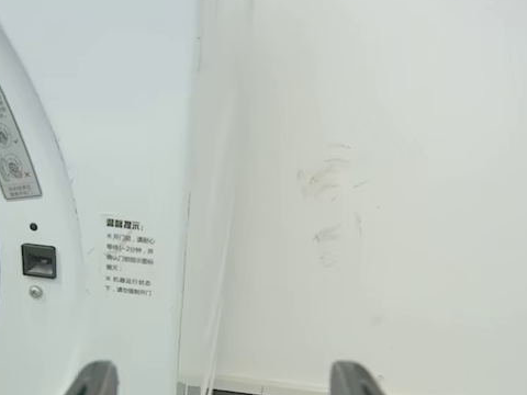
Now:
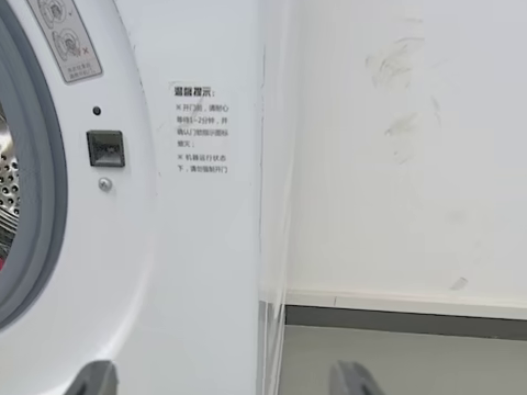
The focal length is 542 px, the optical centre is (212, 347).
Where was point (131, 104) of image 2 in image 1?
[66, 226]
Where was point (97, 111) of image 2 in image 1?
[33, 227]
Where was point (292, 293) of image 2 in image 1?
[221, 379]
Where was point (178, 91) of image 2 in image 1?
[109, 222]
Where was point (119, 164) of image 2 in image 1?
[50, 275]
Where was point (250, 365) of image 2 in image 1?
out of view
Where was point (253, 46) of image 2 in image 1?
[180, 193]
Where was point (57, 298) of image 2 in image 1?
out of view
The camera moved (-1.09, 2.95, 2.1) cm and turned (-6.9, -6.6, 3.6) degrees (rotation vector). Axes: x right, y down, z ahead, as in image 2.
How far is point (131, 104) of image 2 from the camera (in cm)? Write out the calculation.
Same point in image 1: (66, 226)
Lens distortion: small
Without the rotation = (66, 226) rotated by (6.9, 6.6, -3.6) degrees = (118, 167)
Shift in y = 167 − 104 = 63 px
Pixels from centre = 167 − 347 = -180 px
Depth = (focal length × move down − pixels from centre × move ahead) ÷ shift = (542 × 2.95 − (-180) × 2.1) ÷ 63 = (1598.9 − (-378)) ÷ 63 = 1976.9 ÷ 63 = 31.4 cm
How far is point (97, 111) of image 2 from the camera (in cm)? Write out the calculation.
Same point in image 1: (33, 227)
Lens distortion: small
Without the rotation = (33, 227) rotated by (6.9, 6.6, -3.6) degrees = (86, 171)
Shift in y = 171 − 111 = 60 px
Pixels from centre = 171 − 347 = -176 px
Depth = (focal length × move down − pixels from centre × move ahead) ÷ shift = (542 × 2.95 − (-176) × 2.1) ÷ 60 = (1598.9 − (-369.6)) ÷ 60 = 1968.5 ÷ 60 = 32.8 cm
